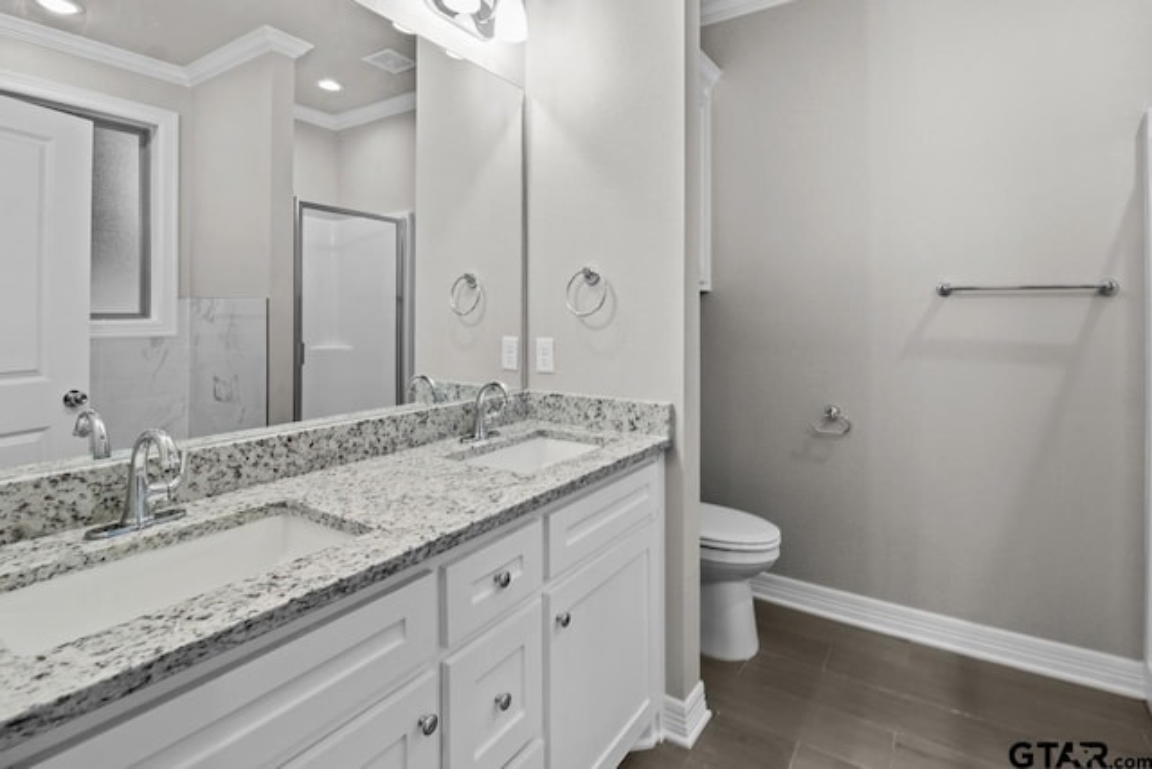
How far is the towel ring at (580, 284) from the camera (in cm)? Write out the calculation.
Endpoints: (586, 266), (586, 318)
True size ~ 16.7 cm
Size in the image = 318 - 266 = 52 px
Focal length ~ 630 px
Depth = focal length * true size / size in the image = 630 * 16.7 / 52 = 202.3 cm
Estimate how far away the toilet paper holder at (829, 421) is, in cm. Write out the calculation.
Endpoints: (811, 428), (852, 428)
True size ~ 16.8 cm
Size in the image = 852 - 811 = 41 px
Depth = focal length * true size / size in the image = 630 * 16.8 / 41 = 258.1 cm
